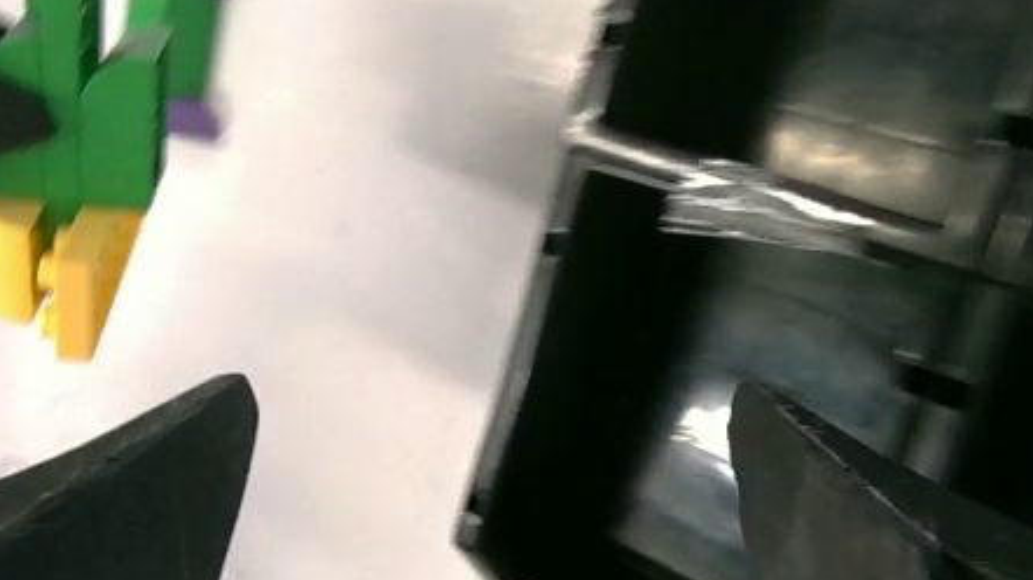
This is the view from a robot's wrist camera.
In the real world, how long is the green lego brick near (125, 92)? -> Lengthwise, the green lego brick near (125, 92) comes in at around 48 mm.
